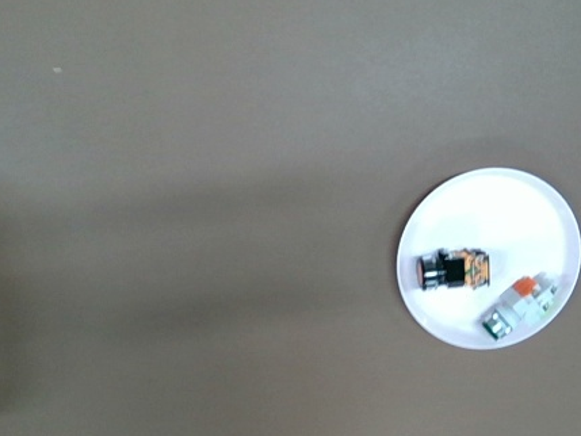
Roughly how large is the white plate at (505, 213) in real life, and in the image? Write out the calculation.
True span ≈ 18.6 cm
Edge pixels: (397, 258), (580, 258)
Apparent span = 580 - 397 = 183 px
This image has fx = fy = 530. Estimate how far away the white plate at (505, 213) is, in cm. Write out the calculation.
Depth = focal length × true span / apparent span = 530 × 18.6 / 183 = 53.9 cm
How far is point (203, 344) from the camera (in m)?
0.552
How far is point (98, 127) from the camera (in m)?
0.490
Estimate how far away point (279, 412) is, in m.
0.577
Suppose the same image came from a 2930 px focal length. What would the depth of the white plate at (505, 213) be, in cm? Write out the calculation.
Depth = focal length × true span / apparent span = 2930 × 18.6 / 183 = 297.8 cm
